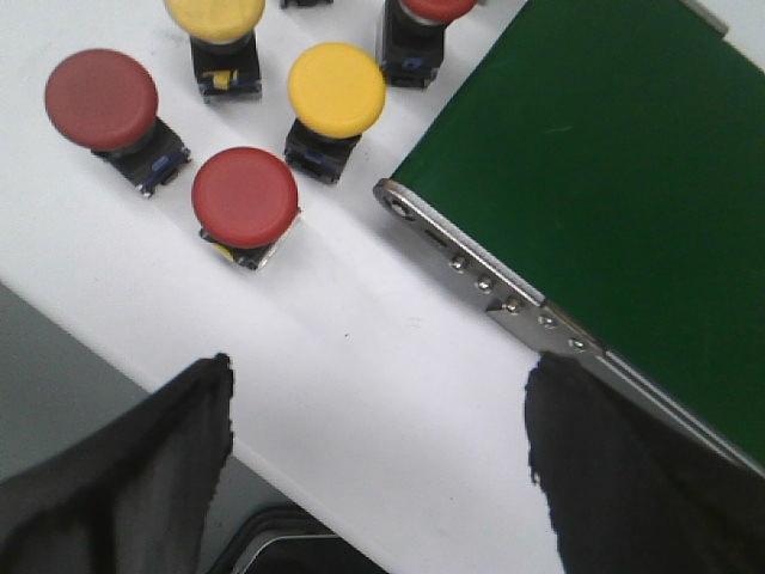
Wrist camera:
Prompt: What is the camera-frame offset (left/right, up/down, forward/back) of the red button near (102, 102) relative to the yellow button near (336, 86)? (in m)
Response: Left by 0.082 meters, down by 0.011 meters and back by 0.016 meters

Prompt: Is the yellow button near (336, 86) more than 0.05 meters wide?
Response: Nope

